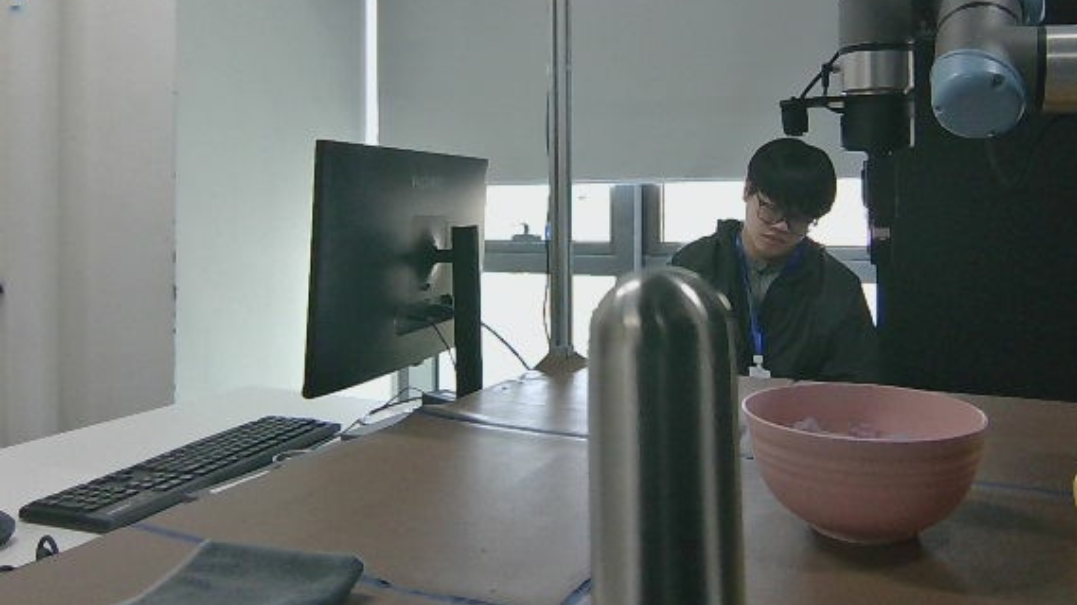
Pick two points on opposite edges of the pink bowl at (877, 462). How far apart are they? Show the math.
Actual size ≈ 16.3 cm
Opposite edges: (756, 459), (975, 467)
Size in the image = √((975 - 756)² + (467 - 459)²) = 219 px
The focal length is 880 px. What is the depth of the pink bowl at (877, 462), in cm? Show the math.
Distance from the camera = focal length × actual size / size in the image = 880 × 16.3 / 219 = 65.5 cm
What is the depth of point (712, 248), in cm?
213.1
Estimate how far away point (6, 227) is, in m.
2.325
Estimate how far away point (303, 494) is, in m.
0.819
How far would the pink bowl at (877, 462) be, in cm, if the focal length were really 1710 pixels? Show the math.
Distance from the camera = focal length × actual size / size in the image = 1710 × 16.3 / 219 = 127.3 cm
